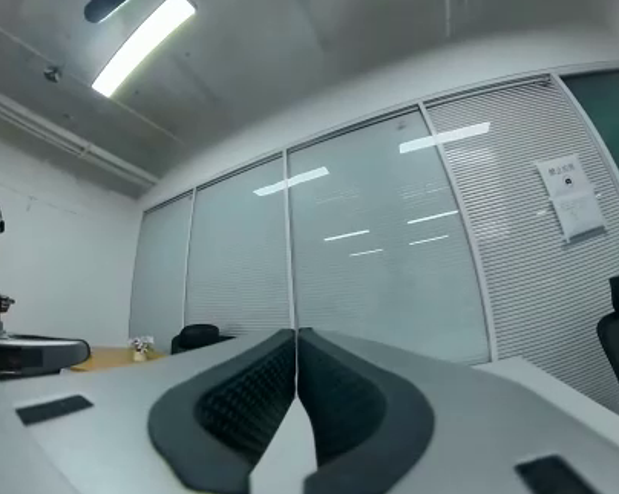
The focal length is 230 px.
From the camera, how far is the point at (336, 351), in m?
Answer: 0.09 m
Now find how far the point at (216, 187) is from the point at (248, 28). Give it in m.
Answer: 1.69 m
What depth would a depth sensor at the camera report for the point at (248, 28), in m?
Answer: 1.68 m
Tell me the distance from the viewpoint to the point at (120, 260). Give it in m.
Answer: 2.32 m
